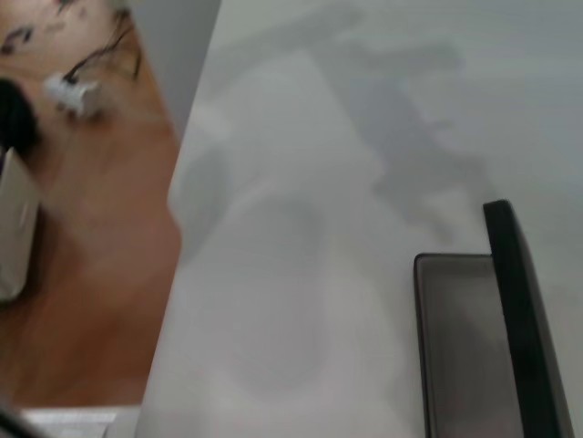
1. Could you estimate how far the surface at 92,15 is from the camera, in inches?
approx. 76.9 in
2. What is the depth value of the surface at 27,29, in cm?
approx. 192.8 cm
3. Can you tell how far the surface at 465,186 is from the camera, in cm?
approx. 49.0 cm
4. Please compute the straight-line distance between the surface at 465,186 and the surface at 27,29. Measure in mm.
approx. 1907 mm
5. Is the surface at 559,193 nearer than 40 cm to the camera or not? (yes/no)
no
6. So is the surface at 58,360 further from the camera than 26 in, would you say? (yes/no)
yes
